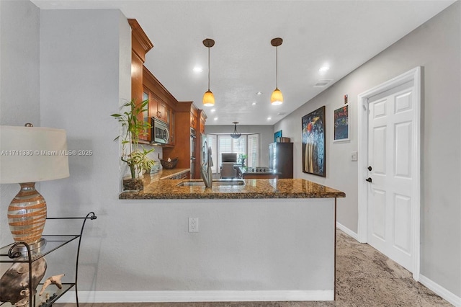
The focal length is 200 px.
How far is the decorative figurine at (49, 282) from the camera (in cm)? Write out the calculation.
Opposite edges: (38, 295), (64, 274)
Real size ≈ 23.0 cm
Apparent size = √((64 − 38)² + (295 − 274)²) = 33 px
Distance from the camera = focal length × real size / apparent size = 200 × 23.0 / 33 = 139.4 cm
